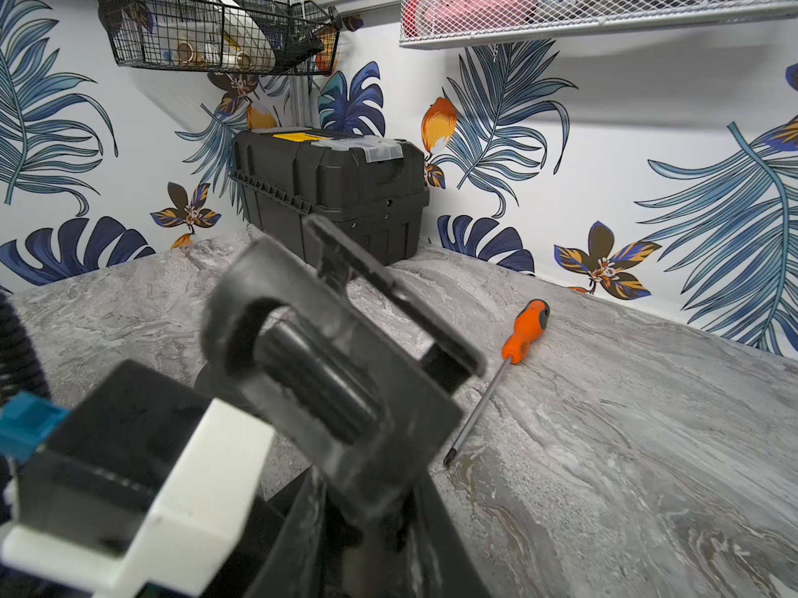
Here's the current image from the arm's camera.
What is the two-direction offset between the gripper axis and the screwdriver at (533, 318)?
right by 0.190 meters and down by 0.114 meters
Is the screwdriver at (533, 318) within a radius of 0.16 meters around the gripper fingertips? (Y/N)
N
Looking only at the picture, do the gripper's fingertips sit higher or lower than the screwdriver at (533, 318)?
lower
